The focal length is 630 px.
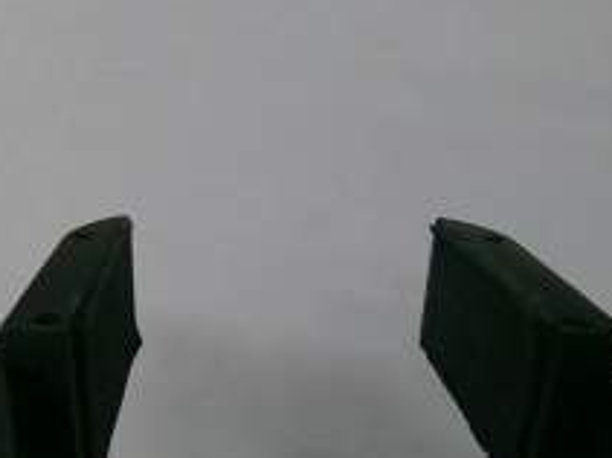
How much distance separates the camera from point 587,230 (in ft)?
0.57

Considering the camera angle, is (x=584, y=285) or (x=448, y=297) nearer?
(x=448, y=297)

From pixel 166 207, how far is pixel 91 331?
11.2 cm

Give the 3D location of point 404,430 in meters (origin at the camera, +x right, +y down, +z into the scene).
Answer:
(0.020, 0.042, 0.135)

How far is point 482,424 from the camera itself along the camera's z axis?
0.09 metres

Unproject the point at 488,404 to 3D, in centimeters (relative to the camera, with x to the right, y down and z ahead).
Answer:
(2.3, 2.3, 8.4)

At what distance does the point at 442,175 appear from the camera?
7.41 inches

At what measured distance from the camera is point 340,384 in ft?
0.47

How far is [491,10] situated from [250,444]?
193 mm

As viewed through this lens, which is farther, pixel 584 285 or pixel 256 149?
pixel 256 149

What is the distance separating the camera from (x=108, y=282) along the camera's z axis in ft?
0.26

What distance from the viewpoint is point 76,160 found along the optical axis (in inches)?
7.59

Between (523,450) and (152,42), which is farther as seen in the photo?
(152,42)

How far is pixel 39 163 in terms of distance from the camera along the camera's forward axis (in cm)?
19.1

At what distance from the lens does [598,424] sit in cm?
7.5

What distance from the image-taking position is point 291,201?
0.18 meters

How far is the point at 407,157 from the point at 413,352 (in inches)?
2.65

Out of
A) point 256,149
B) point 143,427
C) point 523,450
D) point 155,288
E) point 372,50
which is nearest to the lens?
point 523,450

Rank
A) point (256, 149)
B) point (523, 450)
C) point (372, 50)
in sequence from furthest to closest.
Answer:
point (372, 50), point (256, 149), point (523, 450)

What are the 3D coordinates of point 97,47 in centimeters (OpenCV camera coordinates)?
(-8.1, -7.0, 23.7)

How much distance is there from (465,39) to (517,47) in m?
0.02

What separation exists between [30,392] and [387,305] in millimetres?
104

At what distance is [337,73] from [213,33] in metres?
0.06
